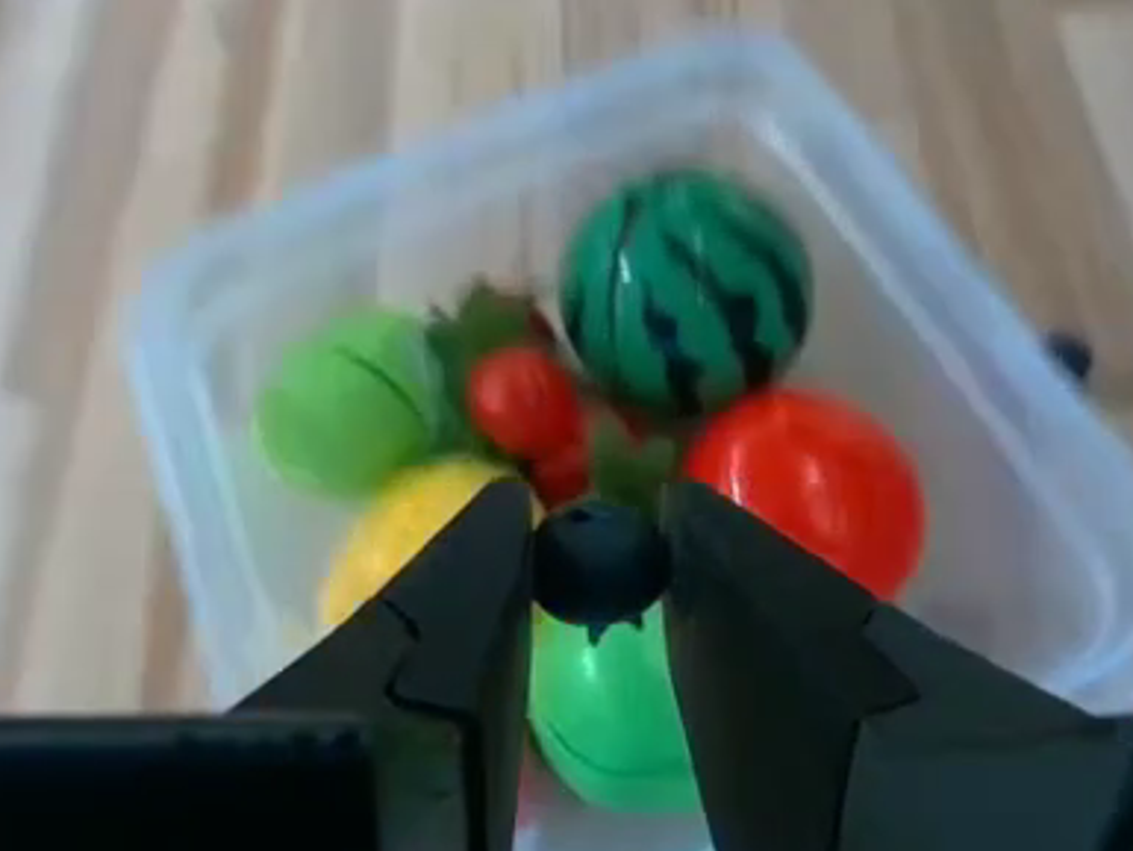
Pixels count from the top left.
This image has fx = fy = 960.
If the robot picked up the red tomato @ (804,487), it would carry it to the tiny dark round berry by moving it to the left in the frame.
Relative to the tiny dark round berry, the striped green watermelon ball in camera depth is farther.
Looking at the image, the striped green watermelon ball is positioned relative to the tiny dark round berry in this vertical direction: up.
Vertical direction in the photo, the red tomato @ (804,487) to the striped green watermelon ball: up.
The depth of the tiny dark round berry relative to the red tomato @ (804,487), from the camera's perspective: closer.
